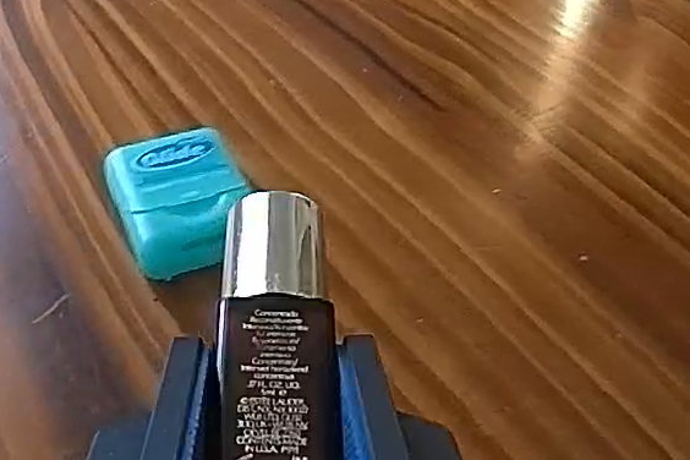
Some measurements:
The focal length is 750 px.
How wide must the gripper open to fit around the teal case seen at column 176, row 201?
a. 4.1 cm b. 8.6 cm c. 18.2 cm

a.

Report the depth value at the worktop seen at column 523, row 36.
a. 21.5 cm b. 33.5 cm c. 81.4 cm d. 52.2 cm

b.

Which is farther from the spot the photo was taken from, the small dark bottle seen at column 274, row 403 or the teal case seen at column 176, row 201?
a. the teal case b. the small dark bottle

a.

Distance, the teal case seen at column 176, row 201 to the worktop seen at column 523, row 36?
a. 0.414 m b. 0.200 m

b.

